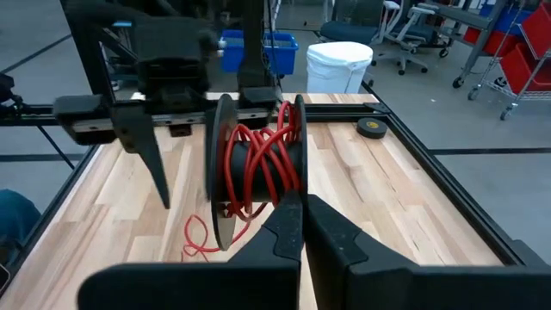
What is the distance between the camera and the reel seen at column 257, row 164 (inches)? Approximately 4.8 in.
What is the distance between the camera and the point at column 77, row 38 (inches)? Approximately 22.1 in.
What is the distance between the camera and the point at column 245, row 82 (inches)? Approximately 26.4 in.
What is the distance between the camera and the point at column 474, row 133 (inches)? Approximately 91.8 in.
